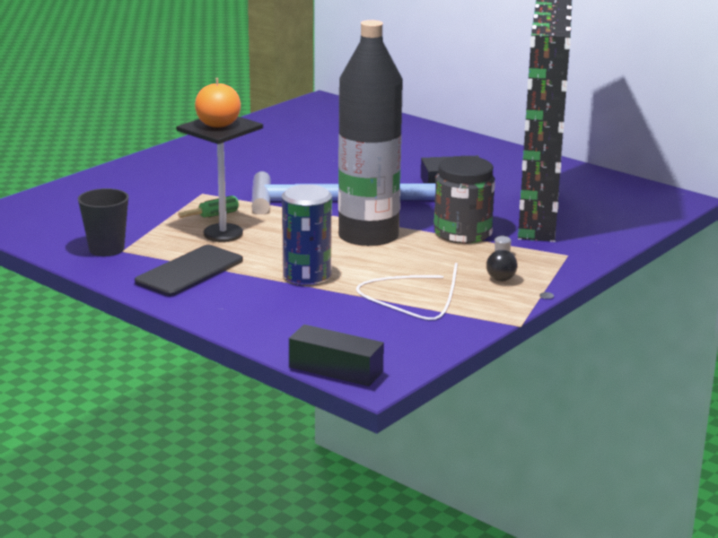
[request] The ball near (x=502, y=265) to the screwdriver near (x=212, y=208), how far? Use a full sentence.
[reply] A string stretched from the ball near (x=502, y=265) to the screwdriver near (x=212, y=208) would measure 0.46 metres.
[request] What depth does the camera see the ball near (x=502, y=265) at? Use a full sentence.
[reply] The ball near (x=502, y=265) lies at roughly 1.86 metres from the camera.
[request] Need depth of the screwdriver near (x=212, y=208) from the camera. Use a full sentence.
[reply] By my estimate, the screwdriver near (x=212, y=208) is 2.07 metres from the camera.
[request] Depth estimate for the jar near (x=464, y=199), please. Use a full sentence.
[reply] The jar near (x=464, y=199) appears at a camera distance of 1.97 metres.
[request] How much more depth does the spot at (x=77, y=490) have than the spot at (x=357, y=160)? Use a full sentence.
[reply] From the camera, the spot at (x=77, y=490) is more distant than the spot at (x=357, y=160) by 0.88 metres.
